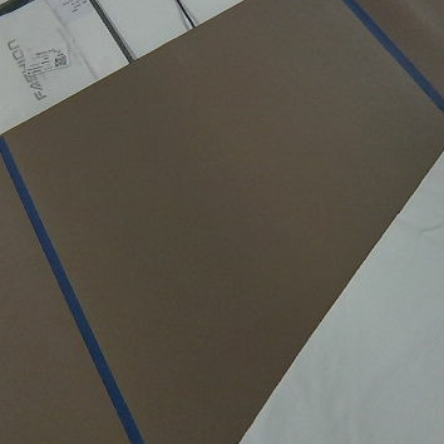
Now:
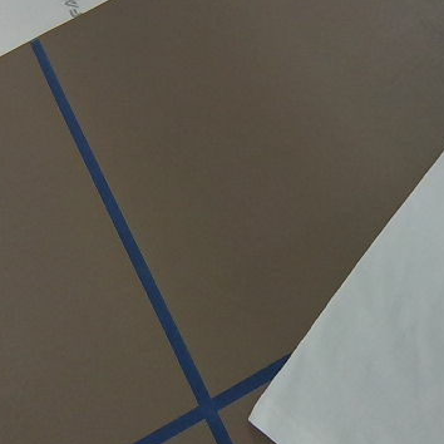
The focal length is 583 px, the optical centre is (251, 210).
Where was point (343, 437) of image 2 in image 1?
out of view
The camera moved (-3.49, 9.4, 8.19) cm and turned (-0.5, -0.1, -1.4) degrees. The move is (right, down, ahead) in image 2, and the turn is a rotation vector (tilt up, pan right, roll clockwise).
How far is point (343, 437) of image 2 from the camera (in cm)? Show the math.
Same point in image 1: out of view, so can't triangulate
Depth by eye ≈ 37.0 cm
